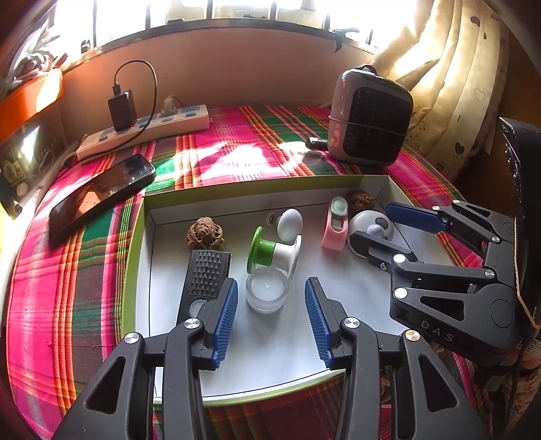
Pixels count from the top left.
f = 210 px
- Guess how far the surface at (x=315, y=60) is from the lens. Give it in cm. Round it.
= 37
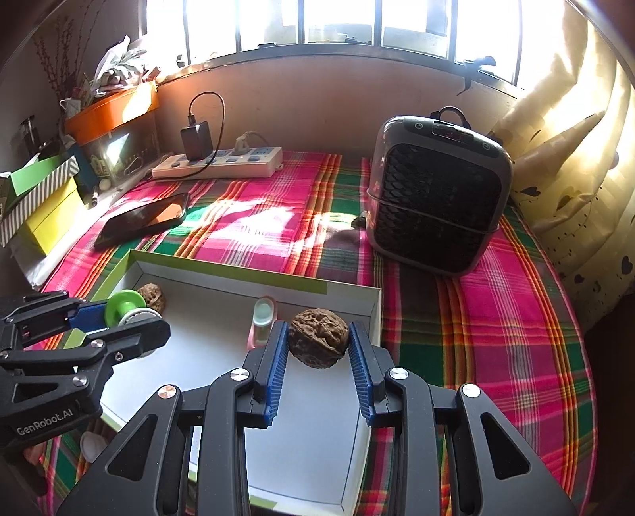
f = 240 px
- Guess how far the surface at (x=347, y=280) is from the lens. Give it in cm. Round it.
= 22
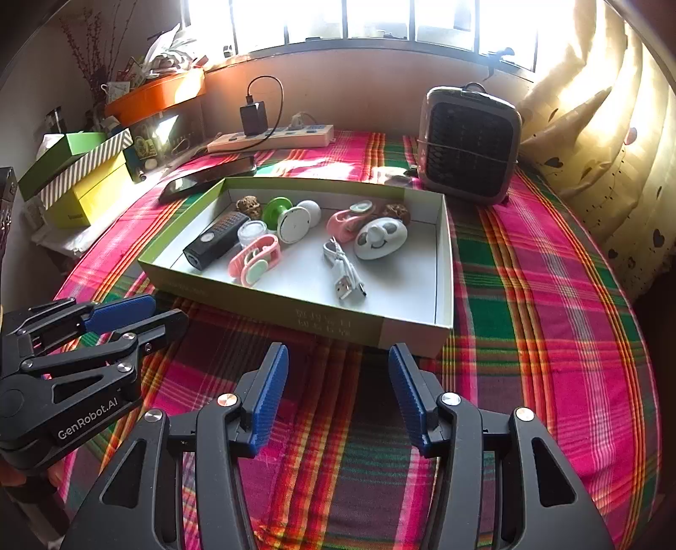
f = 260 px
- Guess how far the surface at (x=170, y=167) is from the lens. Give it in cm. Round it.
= 46
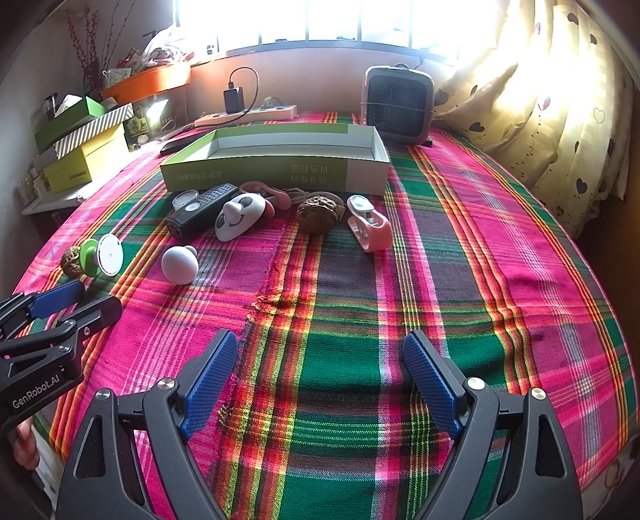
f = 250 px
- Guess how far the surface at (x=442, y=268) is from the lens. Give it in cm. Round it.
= 16
